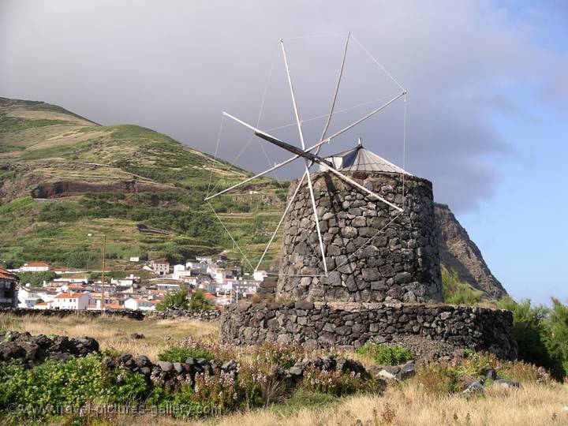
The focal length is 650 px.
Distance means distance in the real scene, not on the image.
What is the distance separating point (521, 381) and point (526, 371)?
38.2 inches

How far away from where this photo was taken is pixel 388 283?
51.3 ft

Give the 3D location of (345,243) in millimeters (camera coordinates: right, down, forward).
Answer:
(1518, 745, 15914)

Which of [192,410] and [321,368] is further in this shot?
[321,368]

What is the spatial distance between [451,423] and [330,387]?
2736 mm

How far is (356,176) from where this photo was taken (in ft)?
53.6

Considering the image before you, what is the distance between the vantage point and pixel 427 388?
919 centimetres

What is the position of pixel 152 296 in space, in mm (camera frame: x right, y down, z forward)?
(-13809, 8750, 68250)

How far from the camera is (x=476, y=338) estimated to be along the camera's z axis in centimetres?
1461

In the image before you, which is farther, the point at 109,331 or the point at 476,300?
the point at 476,300

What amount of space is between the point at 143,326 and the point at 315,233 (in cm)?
945

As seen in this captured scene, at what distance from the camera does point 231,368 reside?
28.9 ft

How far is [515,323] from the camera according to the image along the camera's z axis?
19031 mm

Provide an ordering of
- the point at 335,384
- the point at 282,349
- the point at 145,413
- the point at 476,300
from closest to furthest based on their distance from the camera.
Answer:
the point at 145,413 < the point at 335,384 < the point at 282,349 < the point at 476,300

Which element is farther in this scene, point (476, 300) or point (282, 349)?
point (476, 300)

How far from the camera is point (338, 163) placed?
17.5 meters

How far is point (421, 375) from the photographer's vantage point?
998 centimetres

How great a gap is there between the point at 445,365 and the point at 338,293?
15.9 ft

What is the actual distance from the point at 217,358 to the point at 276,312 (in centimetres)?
583

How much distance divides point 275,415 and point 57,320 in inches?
654

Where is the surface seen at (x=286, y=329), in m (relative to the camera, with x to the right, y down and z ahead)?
(0.06, 2.70, 15.04)

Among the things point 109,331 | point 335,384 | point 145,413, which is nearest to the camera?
point 145,413

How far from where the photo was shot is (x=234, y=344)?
50.7 ft
